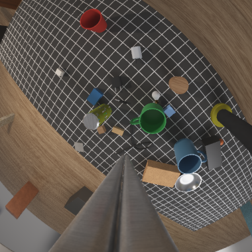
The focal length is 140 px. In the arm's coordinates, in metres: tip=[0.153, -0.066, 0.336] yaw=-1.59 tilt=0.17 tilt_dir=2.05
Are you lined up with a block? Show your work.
Block: pixel (169, 111)
Going straight down, the gripper lands at: (146, 97)
Error right in the image: about 0.080 m
Error up in the image: about -0.039 m
Image right, in the arm's axes = (cos(yaw), sin(yaw)) = (cos(-1.59), sin(-1.59)) = (-0.019, -1.000)
Image up, in the arm's axes = (-sin(yaw), cos(yaw)) = (1.000, -0.019)
Move = error right * image right + error up * image up = 0.080 * (-0.019, -1.000) + (-0.039) * (1.000, -0.019) = (-0.041, -0.079) m
New position = tip + move = (0.153, -0.066) + (-0.041, -0.079) = (0.112, -0.145) m
Distance to move = sqrt((-0.041)^2 + (-0.079)^2) = 0.089 m
Lined up (within 0.02 m)? 0.089 >= 0.02, so no
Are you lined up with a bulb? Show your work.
Bulb: pixel (156, 96)
Going straight down, the gripper lands at: (146, 97)
Error right in the image: about 0.034 m
Error up in the image: about 0.008 m
Image right, in the arm's axes = (cos(yaw), sin(yaw)) = (cos(-1.59), sin(-1.59)) = (-0.019, -1.000)
Image up, in the arm's axes = (-sin(yaw), cos(yaw)) = (1.000, -0.019)
Move = error right * image right + error up * image up = 0.034 * (-0.019, -1.000) + 0.008 * (1.000, -0.019) = (0.007, -0.034) m
New position = tip + move = (0.153, -0.066) + (0.007, -0.034) = (0.160, -0.100) m
Distance to move = sqrt(0.007^2 + (-0.034)^2) = 0.035 m
Lined up (within 0.02 m)? 0.035 >= 0.02, so no
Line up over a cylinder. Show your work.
Cylinder: pixel (178, 85)
Going straight down, the gripper lands at: (146, 97)
Error right in the image: about 0.098 m
Error up in the image: about 0.051 m
Image right, in the arm's axes = (cos(yaw), sin(yaw)) = (cos(-1.59), sin(-1.59)) = (-0.019, -1.000)
Image up, in the arm's axes = (-sin(yaw), cos(yaw)) = (1.000, -0.019)
Move = error right * image right + error up * image up = 0.098 * (-0.019, -1.000) + 0.051 * (1.000, -0.019) = (0.049, -0.099) m
New position = tip + move = (0.153, -0.066) + (0.049, -0.099) = (0.202, -0.165) m
Distance to move = sqrt(0.049^2 + (-0.099)^2) = 0.110 m
Lined up to begin with (within 0.02 m)? 0.110 >= 0.02, so no
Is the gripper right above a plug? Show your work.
Plug: pixel (116, 82)
Going straight down, the gripper lands at: (146, 97)
Error right in the image: about -0.099 m
Error up in the image: about 0.054 m
Image right, in the arm's axes = (cos(yaw), sin(yaw)) = (cos(-1.59), sin(-1.59)) = (-0.019, -1.000)
Image up, in the arm's axes = (-sin(yaw), cos(yaw)) = (1.000, -0.019)
Move = error right * image right + error up * image up = -0.099 * (-0.019, -1.000) + 0.054 * (1.000, -0.019) = (0.056, 0.098) m
New position = tip + move = (0.153, -0.066) + (0.056, 0.098) = (0.209, 0.032) m
Distance to move = sqrt(0.056^2 + 0.098^2) = 0.113 m
Lined up (within 0.02 m)? 0.113 >= 0.02, so no
